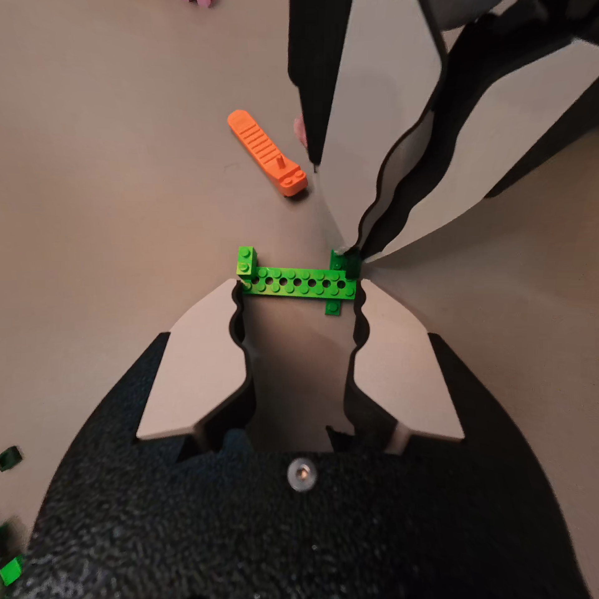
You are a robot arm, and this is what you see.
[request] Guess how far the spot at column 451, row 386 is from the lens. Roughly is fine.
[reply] 7 cm
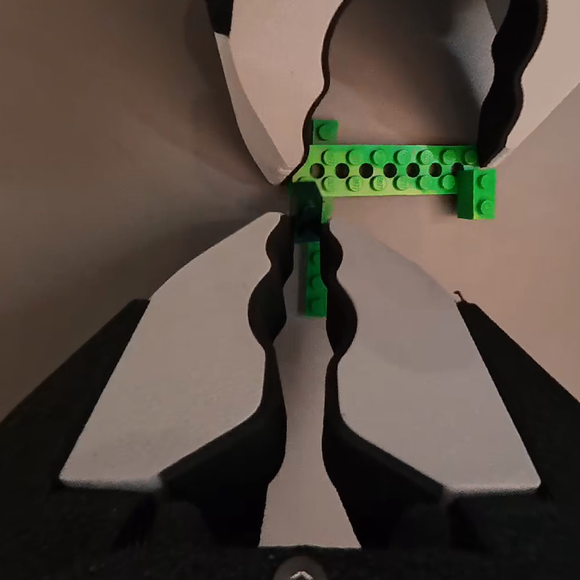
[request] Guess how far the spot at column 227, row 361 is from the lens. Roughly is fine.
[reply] 8 cm
